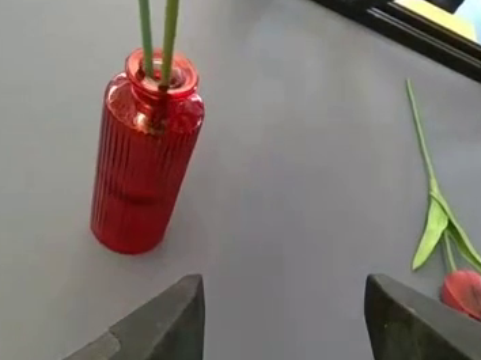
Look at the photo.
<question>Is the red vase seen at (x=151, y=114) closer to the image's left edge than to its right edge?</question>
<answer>Yes.</answer>
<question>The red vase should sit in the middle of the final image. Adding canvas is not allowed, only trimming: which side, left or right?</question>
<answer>Right.</answer>
